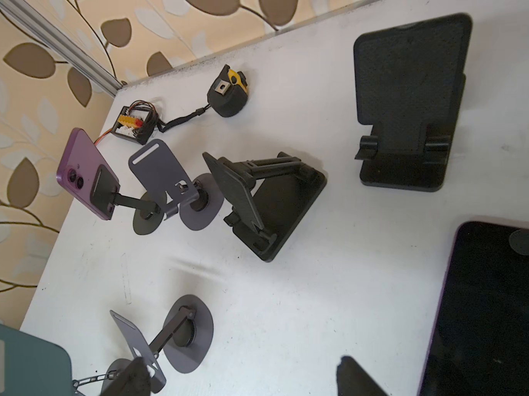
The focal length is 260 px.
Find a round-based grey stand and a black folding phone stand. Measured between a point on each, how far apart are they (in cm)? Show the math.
Round-based grey stand: pixel (199, 213), depth: about 38.4 cm
Black folding phone stand: pixel (409, 60), depth: about 17.9 cm
Difference in the image plane: about 20.2 cm
Depth difference = 38.4 - 17.9 = 20.5 cm
Distance = sqrt(difference in the image plane^2 + depth difference^2) = sqrt(20.2^2 + 20.5^2) = 28.8 cm
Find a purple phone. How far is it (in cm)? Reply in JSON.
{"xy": [84, 171], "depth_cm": 33.2}
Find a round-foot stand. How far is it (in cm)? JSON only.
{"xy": [145, 223], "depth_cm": 44.6}
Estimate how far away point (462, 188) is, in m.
0.223
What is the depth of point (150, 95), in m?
0.589
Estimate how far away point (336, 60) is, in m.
0.338
